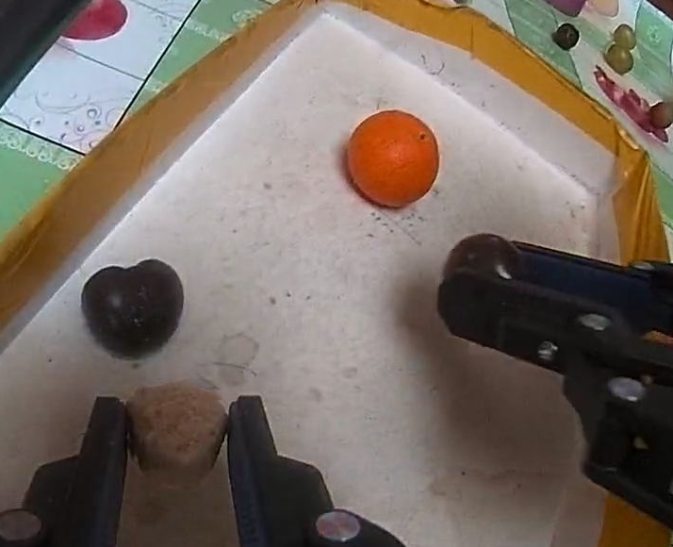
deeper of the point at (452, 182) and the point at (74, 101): point at (452, 182)
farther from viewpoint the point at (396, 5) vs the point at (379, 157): point at (396, 5)
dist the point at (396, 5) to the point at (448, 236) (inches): 4.8
